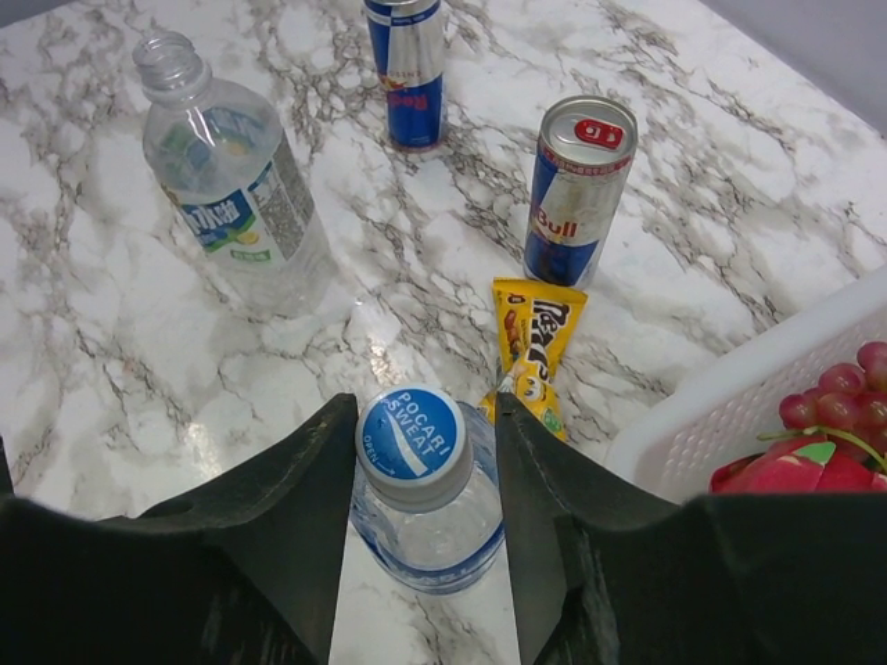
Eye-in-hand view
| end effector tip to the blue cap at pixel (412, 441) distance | 0.017 m. |
